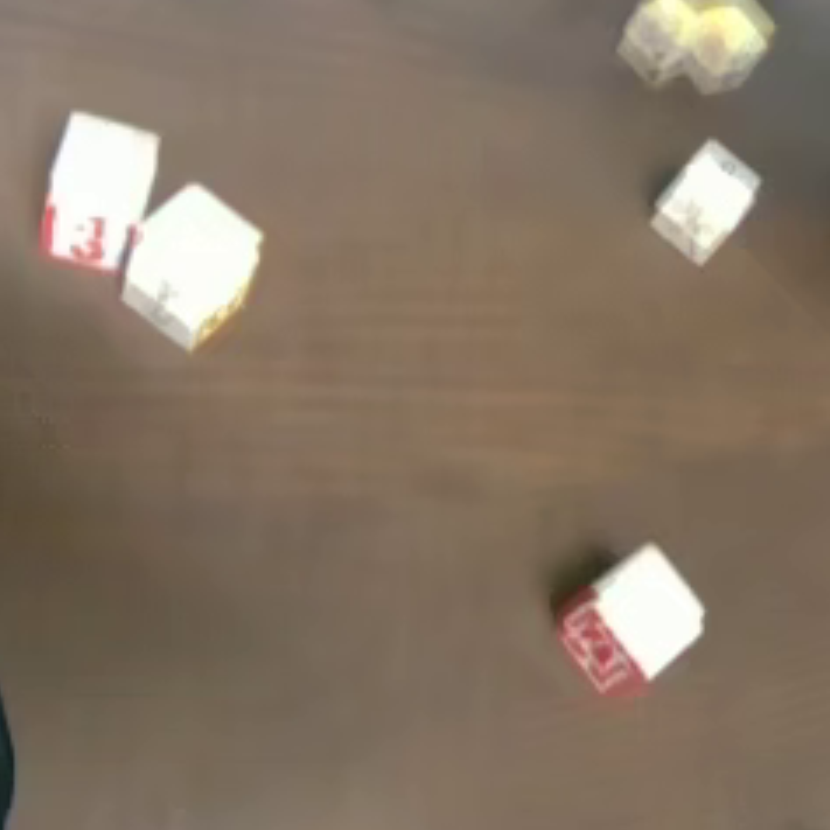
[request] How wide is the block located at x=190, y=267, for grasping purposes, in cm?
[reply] 4.0 cm
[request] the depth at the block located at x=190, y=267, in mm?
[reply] 366 mm
